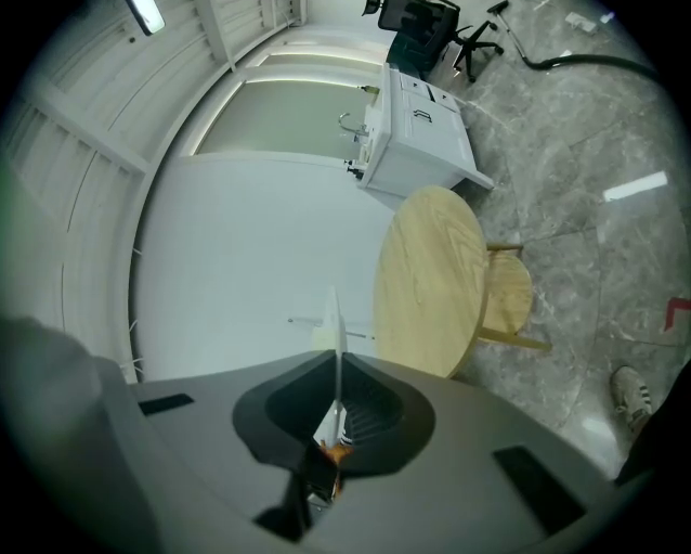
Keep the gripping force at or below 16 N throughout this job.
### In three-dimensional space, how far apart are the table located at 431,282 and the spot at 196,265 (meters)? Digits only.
1.417

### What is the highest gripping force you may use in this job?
The highest gripping force I may use is 16 N.

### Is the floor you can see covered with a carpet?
No, it's tiled.

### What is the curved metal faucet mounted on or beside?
The white cabinet

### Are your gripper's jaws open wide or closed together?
My gripper's jaws are closed together, or very nearly so.

